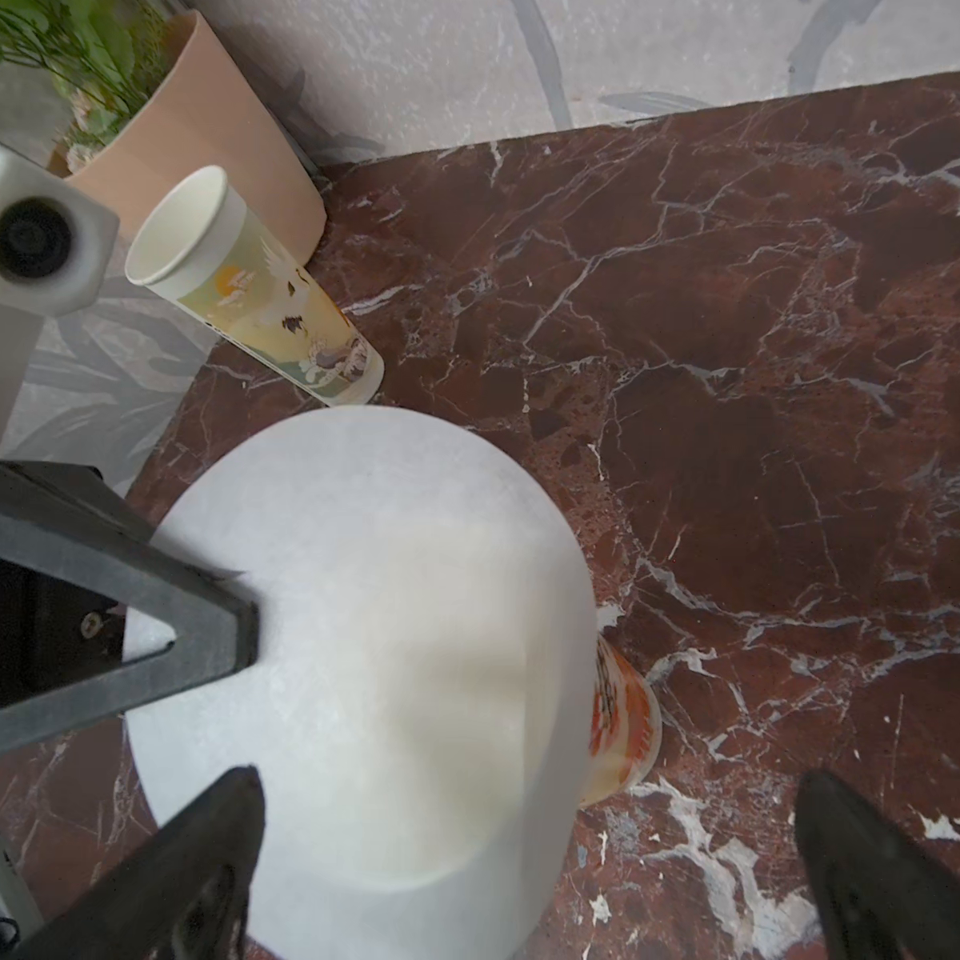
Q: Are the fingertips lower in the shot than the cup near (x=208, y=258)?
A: Yes.
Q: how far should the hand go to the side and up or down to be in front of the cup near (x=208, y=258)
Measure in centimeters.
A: 19.4 cm left / 5.6 cm up.
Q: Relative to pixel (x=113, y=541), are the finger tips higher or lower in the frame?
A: Lower.
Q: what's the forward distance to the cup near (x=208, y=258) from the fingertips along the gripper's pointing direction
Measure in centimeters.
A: 28.6 cm.
